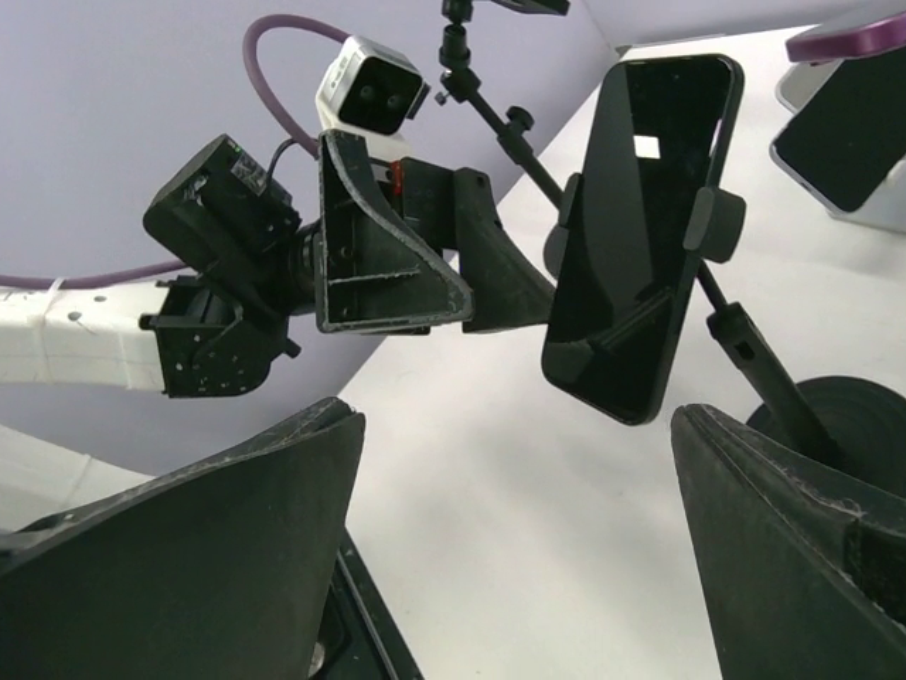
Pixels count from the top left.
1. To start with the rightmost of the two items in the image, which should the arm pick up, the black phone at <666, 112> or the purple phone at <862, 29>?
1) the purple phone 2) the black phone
1) the purple phone
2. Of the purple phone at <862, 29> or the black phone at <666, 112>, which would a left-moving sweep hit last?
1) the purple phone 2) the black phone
2) the black phone
